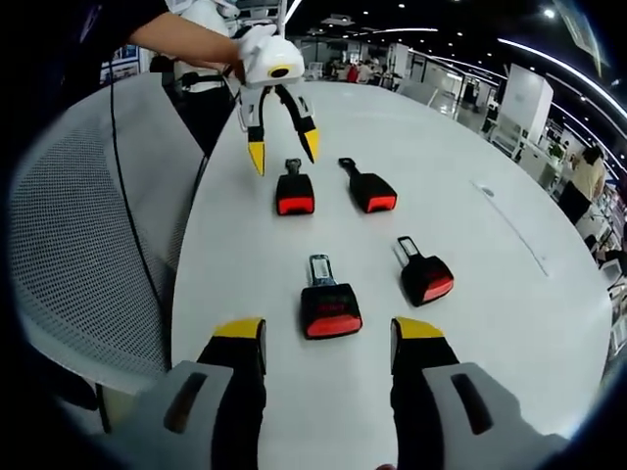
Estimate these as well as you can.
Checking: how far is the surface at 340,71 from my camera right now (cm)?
I'd estimate 405.9 centimetres.
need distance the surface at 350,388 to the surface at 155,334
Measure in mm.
Somewhere around 193 millimetres.
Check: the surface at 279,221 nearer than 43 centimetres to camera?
Yep
